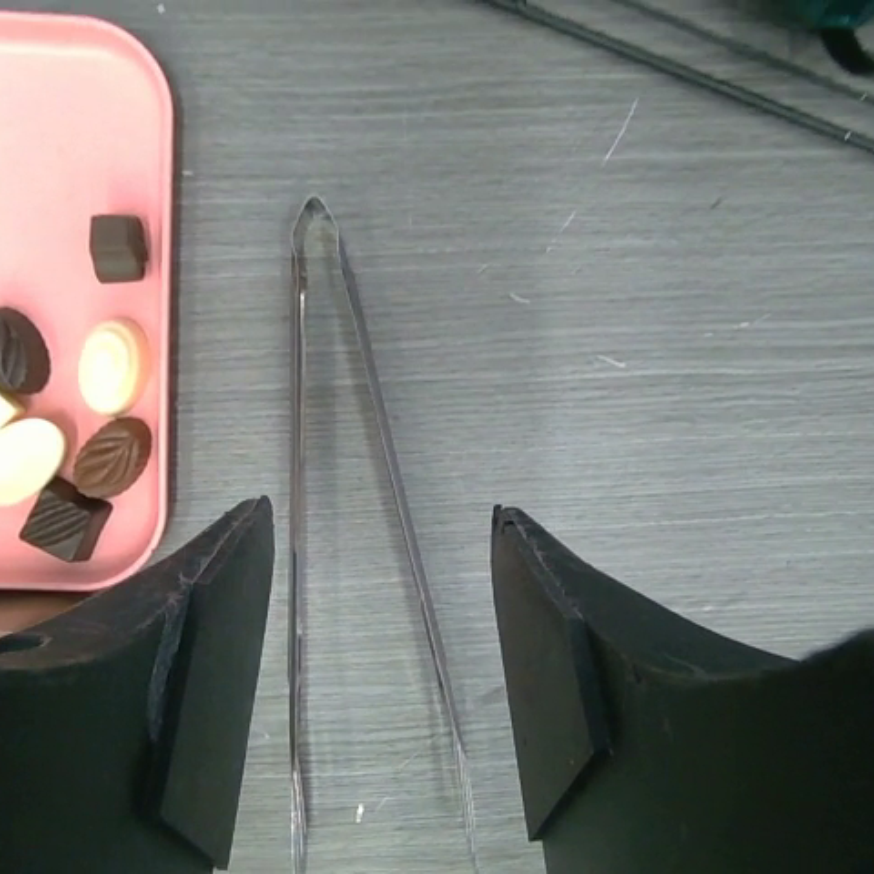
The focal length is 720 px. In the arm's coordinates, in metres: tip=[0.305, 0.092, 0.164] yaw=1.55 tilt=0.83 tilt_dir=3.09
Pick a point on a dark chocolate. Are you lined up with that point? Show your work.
Dark chocolate: pixel (66, 523)
Spot straight below the gripper: (376, 464)
Offset right in the picture ~ -0.121 m
Offset up in the picture ~ -0.023 m
Picture right, in the arm's axes = (cos(yaw), sin(yaw)) = (cos(1.55), sin(1.55)) = (0.021, 1.000)
Picture up, in the arm's axes = (-sin(yaw), cos(yaw)) = (-1.000, 0.021)
Move = offset right * picture right + offset up * picture up = -0.121 * (0.021, 1.000) + (-0.023) * (-1.000, 0.021) = (0.020, -0.121) m
Target = tip + move = (0.305, 0.092) + (0.020, -0.121) = (0.325, -0.029) m
Distance to move = sqrt(0.020**2 + (-0.121)**2) = 0.123 m
Lined up (within 0.02 m)? 0.123 >= 0.02, so no
